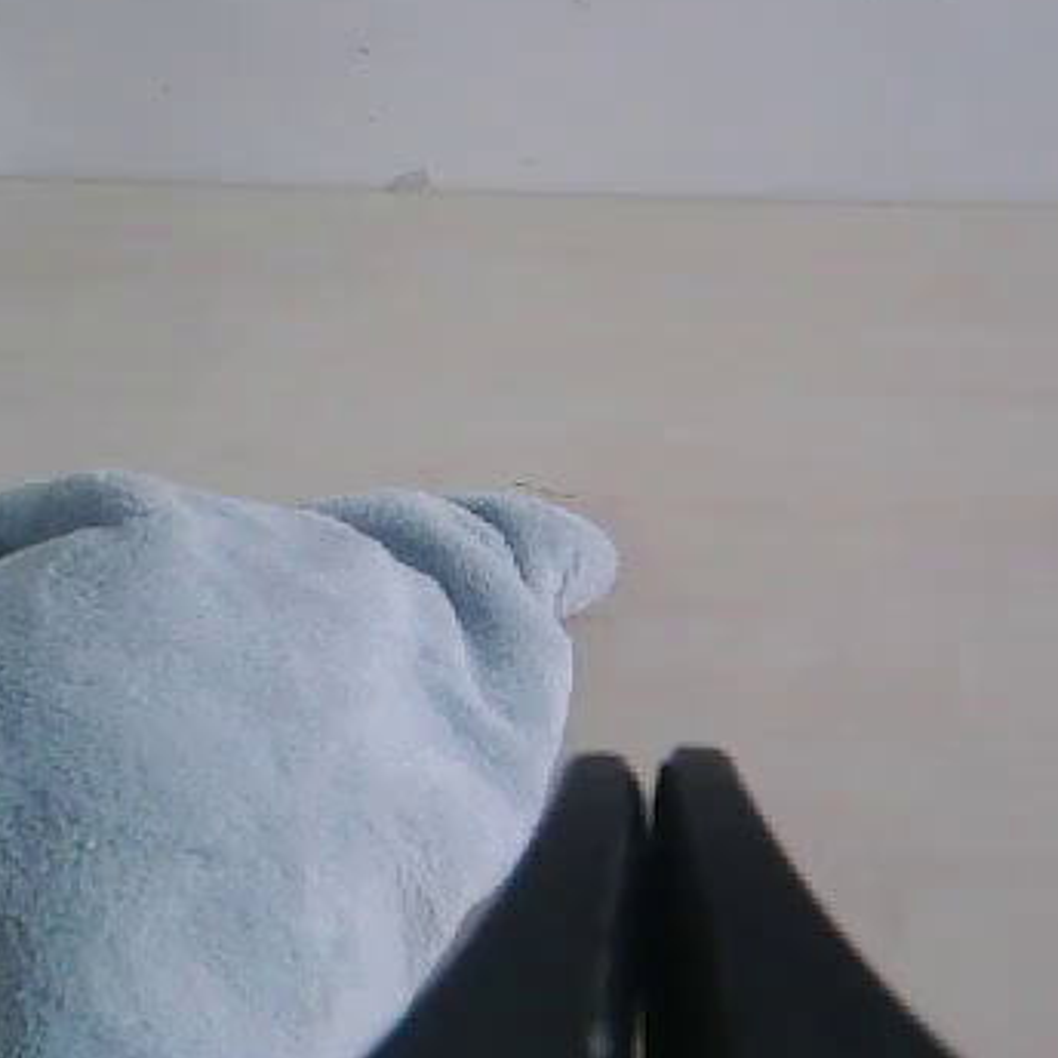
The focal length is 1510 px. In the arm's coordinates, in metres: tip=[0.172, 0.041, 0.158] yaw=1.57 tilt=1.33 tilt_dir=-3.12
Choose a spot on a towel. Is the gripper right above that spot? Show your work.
Towel: pixel (50, 798)
Spot straight below the gripper: below the picture
Gap right in the picture: about -0.106 m
Gap up in the picture: about 0.099 m
Picture right, in the arm's axes = (cos(yaw), sin(yaw)) = (cos(1.57), sin(1.57)) = (0.001, 1.000)
Picture up, in the arm's axes = (-sin(yaw), cos(yaw)) = (-1.000, 0.001)
Move = gap right * picture right + gap up * picture up = -0.106 * (0.001, 1.000) + 0.099 * (-1.000, 0.001) = (-0.099, -0.106) m
New position = tip + move = (0.172, 0.041) + (-0.099, -0.106) = (0.073, -0.065) m
Length of the move = sqrt((-0.099)^2 + (-0.106)^2) = 0.145 m
Lined up (within 0.02 m)? 0.145 >= 0.02, so no
